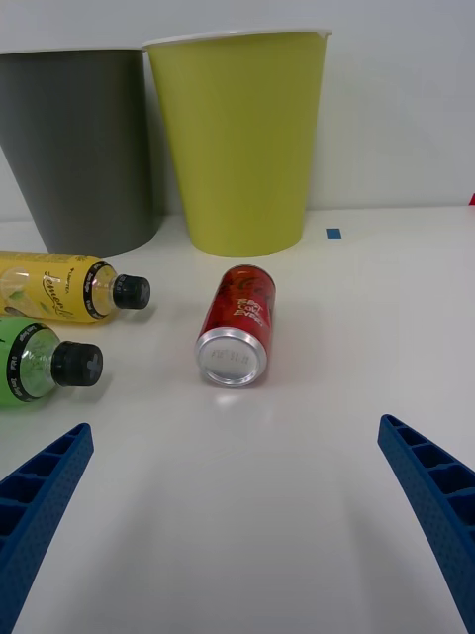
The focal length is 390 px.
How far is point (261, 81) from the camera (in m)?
0.372
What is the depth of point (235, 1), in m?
0.475
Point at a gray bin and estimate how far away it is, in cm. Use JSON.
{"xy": [80, 143], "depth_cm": 42.6}
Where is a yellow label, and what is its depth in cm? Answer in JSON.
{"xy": [61, 288], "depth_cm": 34.0}
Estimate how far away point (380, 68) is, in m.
0.509
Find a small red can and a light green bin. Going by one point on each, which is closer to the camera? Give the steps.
Small red can: at (236, 324), depth ~ 26.7 cm
Light green bin: at (240, 135), depth ~ 40.2 cm
Comparison: 26.7 < 40.2
Answer: small red can
